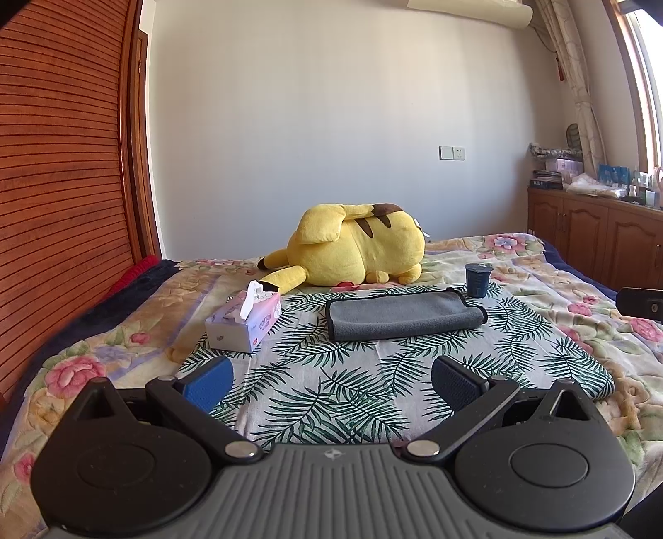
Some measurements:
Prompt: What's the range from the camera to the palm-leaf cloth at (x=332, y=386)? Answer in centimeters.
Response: 39.0

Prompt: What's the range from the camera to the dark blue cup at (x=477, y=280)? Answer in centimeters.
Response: 61.5

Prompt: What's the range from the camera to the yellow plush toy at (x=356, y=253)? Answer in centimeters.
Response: 79.2

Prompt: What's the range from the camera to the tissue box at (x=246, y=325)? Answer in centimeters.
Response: 46.3

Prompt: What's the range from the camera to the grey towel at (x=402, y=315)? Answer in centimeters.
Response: 55.2

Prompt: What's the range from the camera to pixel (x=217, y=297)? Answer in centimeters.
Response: 74.6

